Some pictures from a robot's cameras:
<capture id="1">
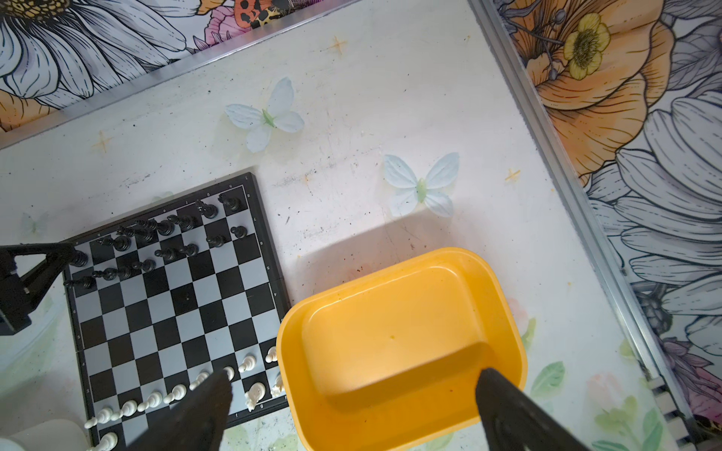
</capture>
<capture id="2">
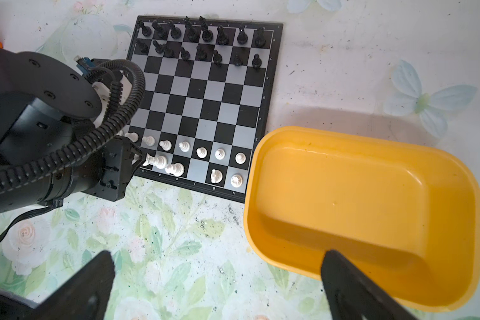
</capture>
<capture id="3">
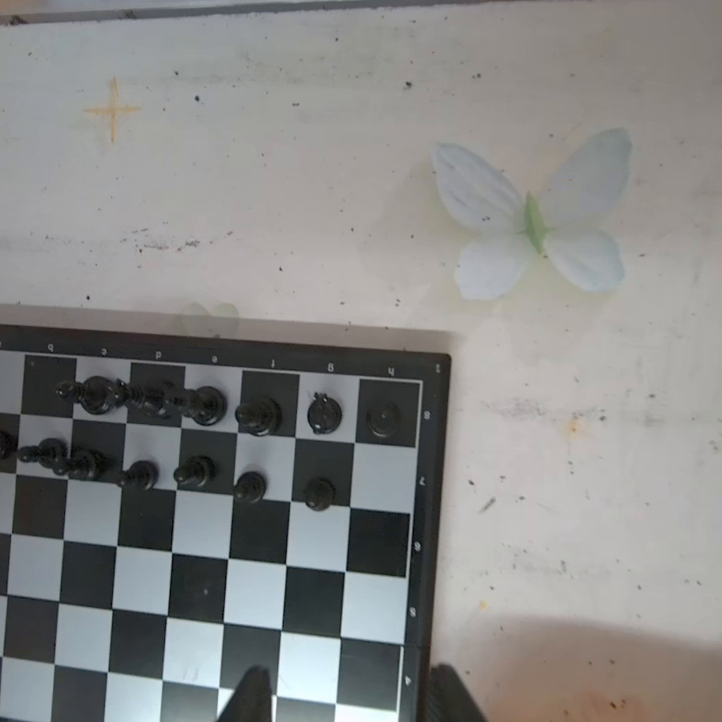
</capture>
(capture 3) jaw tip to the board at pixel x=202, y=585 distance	7.0 inches
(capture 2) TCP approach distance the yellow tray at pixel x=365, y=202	6.7 inches
